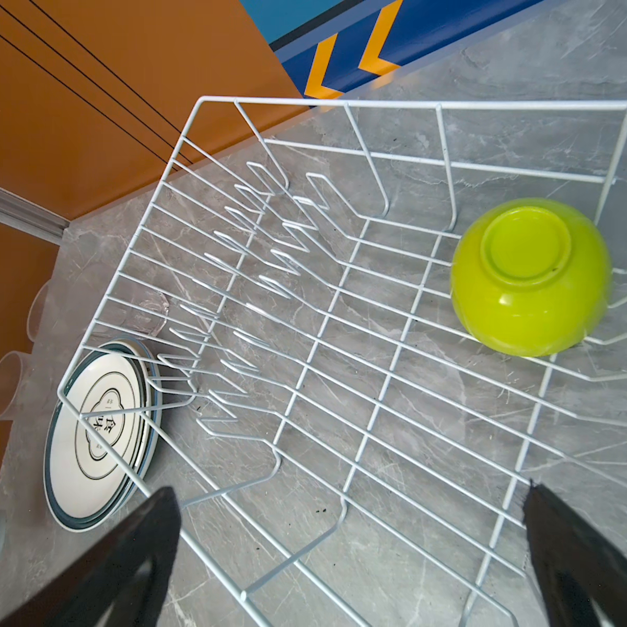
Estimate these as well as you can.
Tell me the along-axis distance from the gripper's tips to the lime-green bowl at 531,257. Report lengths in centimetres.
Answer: Still 14.7 centimetres.
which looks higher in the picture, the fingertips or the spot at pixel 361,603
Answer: In the picture, the fingertips appear higher than the spot at pixel 361,603.
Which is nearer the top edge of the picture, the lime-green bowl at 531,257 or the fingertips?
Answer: The lime-green bowl at 531,257 is closer to the top edge than the fingertips.
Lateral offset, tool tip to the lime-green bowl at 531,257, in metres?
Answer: Roughly 0.117 metres right for the lime-green bowl at 531,257.
